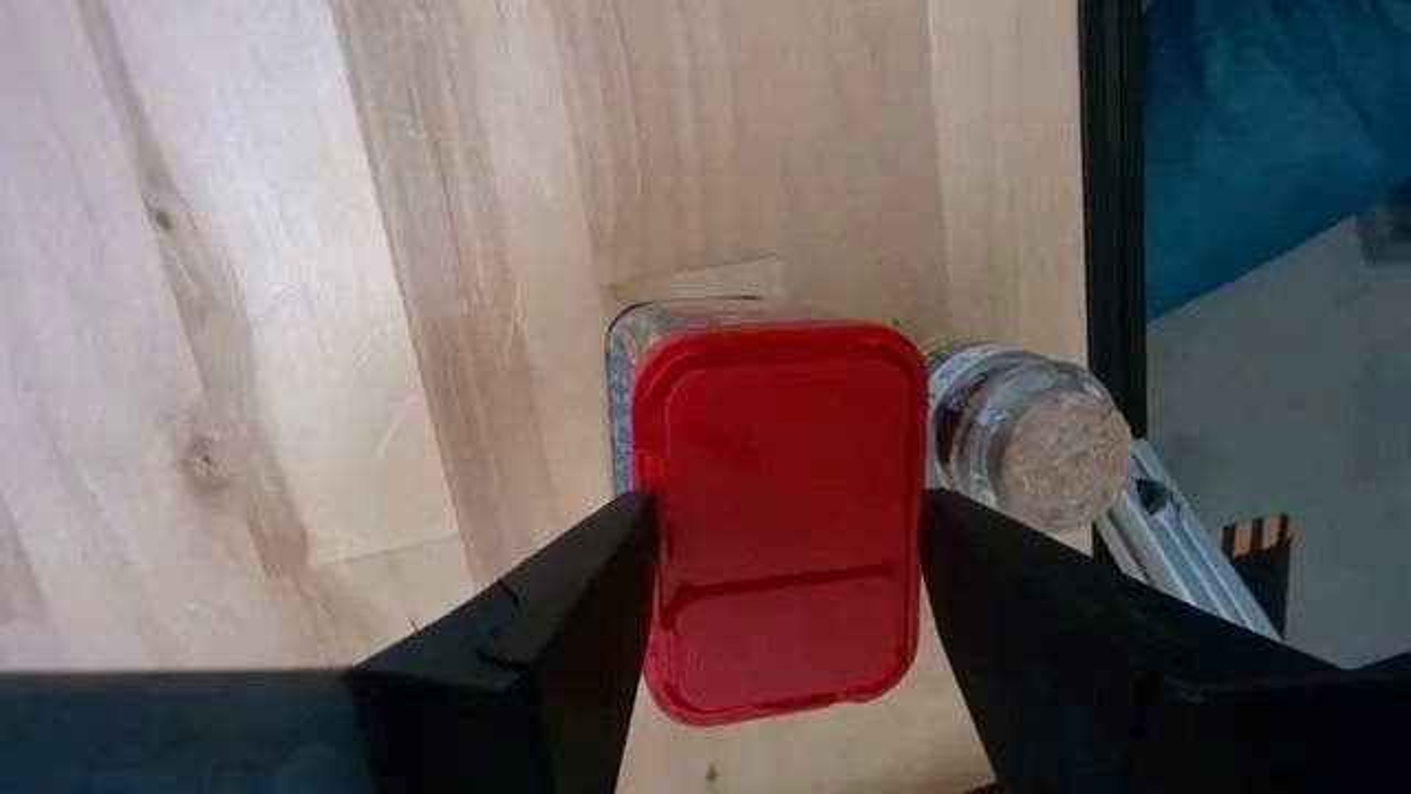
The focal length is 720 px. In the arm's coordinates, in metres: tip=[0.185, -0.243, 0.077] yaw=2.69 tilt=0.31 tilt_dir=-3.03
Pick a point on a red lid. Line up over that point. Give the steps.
Red lid: pixel (777, 406)
Where the gripper would land: (777, 528)
Error right in the picture ≈ 0.000 m
Error up in the picture ≈ 0.019 m
Picture right, in the arm's axes = (cos(yaw), sin(yaw)) = (cos(2.69), sin(2.69)) = (-0.900, 0.436)
Picture up, in the arm's axes = (-sin(yaw), cos(yaw)) = (-0.436, -0.900)
Move = error right * picture right + error up * picture up = 0.000 * (-0.900, 0.436) + 0.019 * (-0.436, -0.900) = (-0.008, -0.017) m
Goal = tip + move = (0.185, -0.243) + (-0.008, -0.017) = (0.177, -0.260) m
Distance to move = sqrt((-0.008)^2 + (-0.017)^2) = 0.019 m
Lined up to begin with (within 0.02 m)? 0.019 < 0.02, so yes
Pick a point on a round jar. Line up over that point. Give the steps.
Round jar: pixel (1026, 433)
Where the gripper would land: (777, 528)
Error right in the picture ≈ 0.060 m
Error up in the picture ≈ 0.006 m
Picture right, in the arm's axes = (cos(yaw), sin(yaw)) = (cos(2.69), sin(2.69)) = (-0.900, 0.436)
Picture up, in the arm's axes = (-sin(yaw), cos(yaw)) = (-0.436, -0.900)
Move = error right * picture right + error up * picture up = 0.060 * (-0.900, 0.436) + 0.006 * (-0.436, -0.900) = (-0.057, 0.021) m
Goal = tip + move = (0.185, -0.243) + (-0.057, 0.021) = (0.128, -0.222) m
Distance to move = sqrt((-0.057)^2 + 0.021^2) = 0.061 m
Lined up to begin with (within 0.02 m)? 0.061 >= 0.02, so no
